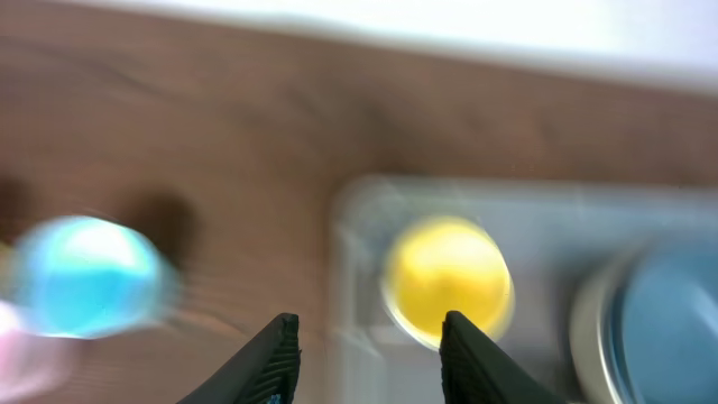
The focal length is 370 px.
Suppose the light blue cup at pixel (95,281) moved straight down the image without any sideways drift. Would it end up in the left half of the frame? Yes
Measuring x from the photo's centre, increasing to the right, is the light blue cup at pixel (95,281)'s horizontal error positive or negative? Negative
